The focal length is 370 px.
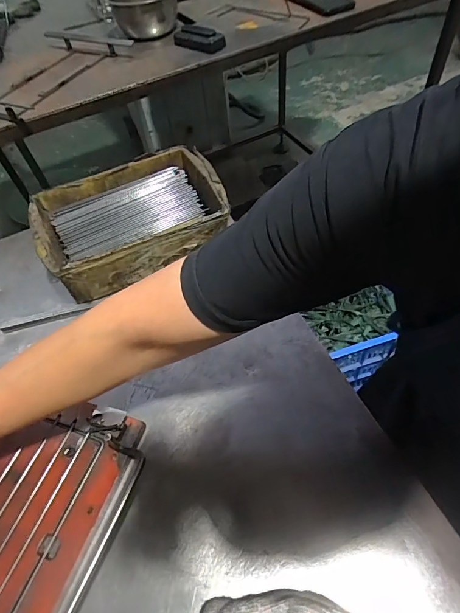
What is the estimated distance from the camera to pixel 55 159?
210.9 cm

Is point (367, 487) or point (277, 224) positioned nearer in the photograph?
point (277, 224)

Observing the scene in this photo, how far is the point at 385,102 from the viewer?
2.01 m

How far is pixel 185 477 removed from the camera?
14.49 inches

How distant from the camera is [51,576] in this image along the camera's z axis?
0.32 metres

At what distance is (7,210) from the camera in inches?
62.90

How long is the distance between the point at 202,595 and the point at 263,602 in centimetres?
5.8

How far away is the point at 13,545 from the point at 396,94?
2.35m

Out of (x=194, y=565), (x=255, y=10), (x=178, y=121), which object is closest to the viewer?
(x=194, y=565)

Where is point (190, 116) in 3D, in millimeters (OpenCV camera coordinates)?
(-167, -810, 1586)

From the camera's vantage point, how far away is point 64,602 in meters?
0.31

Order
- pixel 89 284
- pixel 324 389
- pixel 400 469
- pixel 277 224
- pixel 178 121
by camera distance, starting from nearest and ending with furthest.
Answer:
pixel 277 224, pixel 400 469, pixel 324 389, pixel 89 284, pixel 178 121

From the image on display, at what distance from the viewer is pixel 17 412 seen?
1.006 ft

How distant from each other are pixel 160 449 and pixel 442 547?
0.891ft

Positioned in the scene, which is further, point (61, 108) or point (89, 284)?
point (61, 108)

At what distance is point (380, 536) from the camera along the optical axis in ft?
1.09

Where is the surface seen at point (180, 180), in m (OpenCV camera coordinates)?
(-0.076, -0.192, 0.569)

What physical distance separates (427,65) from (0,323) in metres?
2.46

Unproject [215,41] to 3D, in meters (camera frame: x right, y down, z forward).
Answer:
(-0.026, -0.490, 0.689)

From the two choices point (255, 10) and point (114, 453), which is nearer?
point (114, 453)

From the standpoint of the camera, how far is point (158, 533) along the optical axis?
34.2 cm

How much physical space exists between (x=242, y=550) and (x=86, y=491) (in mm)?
156

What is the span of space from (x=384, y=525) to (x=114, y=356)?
282 millimetres
